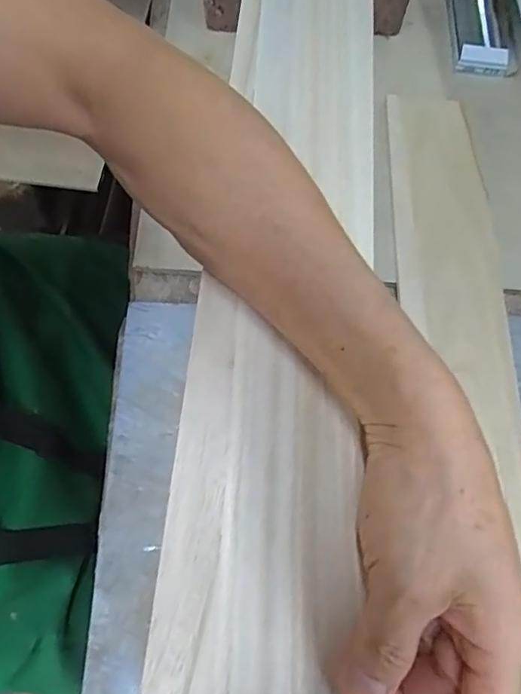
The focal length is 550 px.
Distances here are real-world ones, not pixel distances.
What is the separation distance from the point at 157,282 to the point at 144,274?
13 mm

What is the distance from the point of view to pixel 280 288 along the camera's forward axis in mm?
231

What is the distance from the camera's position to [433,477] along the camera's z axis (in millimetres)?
194

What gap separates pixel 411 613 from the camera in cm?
19.1

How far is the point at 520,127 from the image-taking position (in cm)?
53.2

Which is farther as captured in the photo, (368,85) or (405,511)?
(368,85)

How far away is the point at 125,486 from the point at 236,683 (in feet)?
0.643

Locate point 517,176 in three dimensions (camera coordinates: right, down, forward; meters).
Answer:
(0.244, -0.162, 0.511)

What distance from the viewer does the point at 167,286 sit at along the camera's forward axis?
460mm

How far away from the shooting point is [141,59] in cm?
23.9

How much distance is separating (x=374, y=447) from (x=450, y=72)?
19.60 inches

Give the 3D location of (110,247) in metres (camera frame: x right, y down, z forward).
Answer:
(-0.163, -0.109, 0.604)

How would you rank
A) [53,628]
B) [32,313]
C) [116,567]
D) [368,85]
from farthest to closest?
1. [32,313]
2. [53,628]
3. [116,567]
4. [368,85]

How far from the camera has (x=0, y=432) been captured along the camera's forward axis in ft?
1.375

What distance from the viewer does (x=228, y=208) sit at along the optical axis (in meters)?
0.231

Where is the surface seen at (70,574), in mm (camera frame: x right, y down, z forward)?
(-152, 182, 454)

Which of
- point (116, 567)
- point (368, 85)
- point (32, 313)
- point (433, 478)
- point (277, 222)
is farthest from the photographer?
point (32, 313)

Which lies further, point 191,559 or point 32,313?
point 32,313

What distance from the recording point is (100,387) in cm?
53.2

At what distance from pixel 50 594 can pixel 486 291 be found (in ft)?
1.418

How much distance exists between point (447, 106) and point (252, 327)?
0.388 metres

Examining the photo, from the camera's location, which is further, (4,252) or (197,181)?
(4,252)

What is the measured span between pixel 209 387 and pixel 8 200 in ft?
2.192
